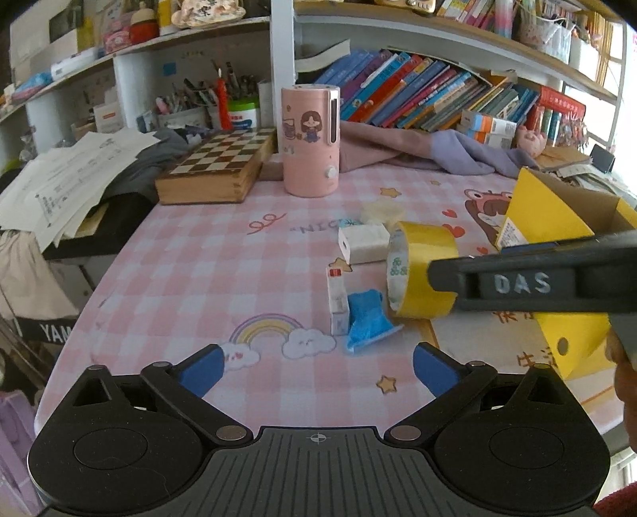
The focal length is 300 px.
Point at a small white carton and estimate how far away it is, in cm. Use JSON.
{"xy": [338, 304], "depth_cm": 24.1}
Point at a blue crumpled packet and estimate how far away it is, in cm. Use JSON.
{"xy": [368, 320], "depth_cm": 24.4}
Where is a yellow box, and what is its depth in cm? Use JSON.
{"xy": [550, 216], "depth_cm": 23.8}
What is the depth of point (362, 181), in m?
0.482
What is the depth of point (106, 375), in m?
0.074
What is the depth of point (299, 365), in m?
0.231
